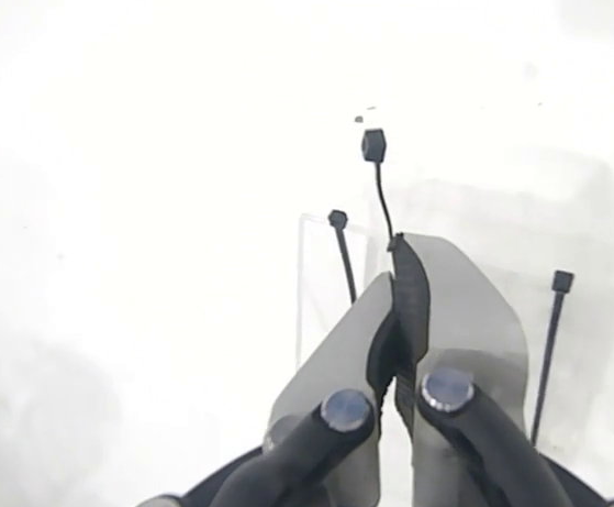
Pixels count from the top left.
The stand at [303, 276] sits 21.3 cm from the camera.
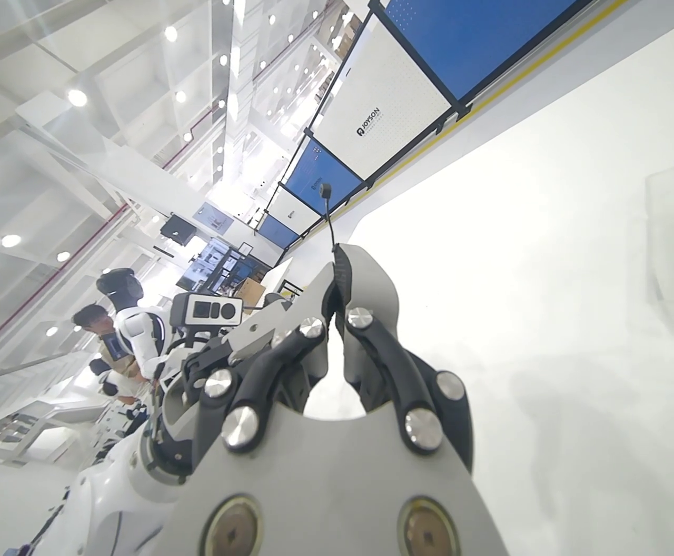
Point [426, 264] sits 35.5 cm from the camera.
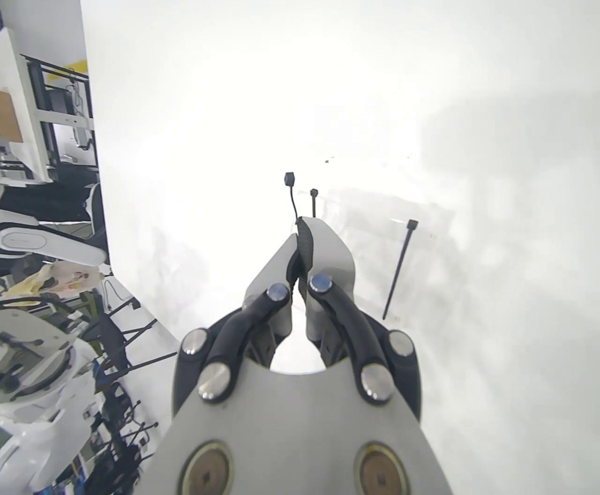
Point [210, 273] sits 31.4 cm from the camera.
